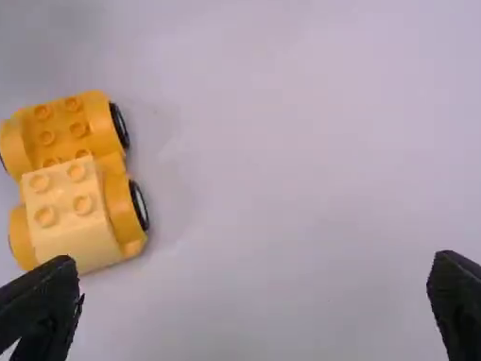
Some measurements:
The chassis @ (x=68, y=129): how far in front of the fingers, along the direction the hand points?
Answer: About 10.6 centimeters.
For the next grasp on the chassis @ (x=68, y=129), shift left or shift right?
Answer: Left.
